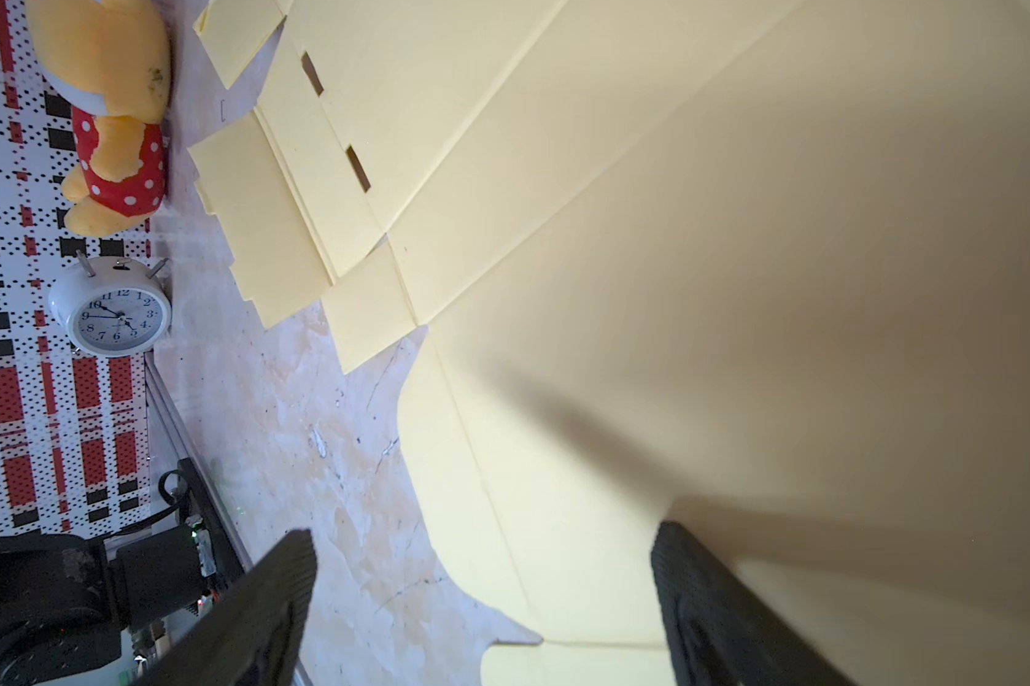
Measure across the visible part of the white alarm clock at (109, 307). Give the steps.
Actual size ≈ 9.4 cm
Edge pixels: (105, 356), (114, 256)
Size in pixels = √((114 - 105)² + (356 - 256)²) = 100 px
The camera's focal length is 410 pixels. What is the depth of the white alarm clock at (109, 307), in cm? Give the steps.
Depth = focal length · actual size / size in pixels = 410 · 9.4 / 100 = 38.5 cm
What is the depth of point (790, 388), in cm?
7.9
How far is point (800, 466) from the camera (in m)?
0.08
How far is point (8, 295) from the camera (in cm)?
45.6
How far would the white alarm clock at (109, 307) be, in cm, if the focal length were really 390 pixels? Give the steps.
Depth = focal length · actual size / size in pixels = 390 · 9.4 / 100 = 36.7 cm
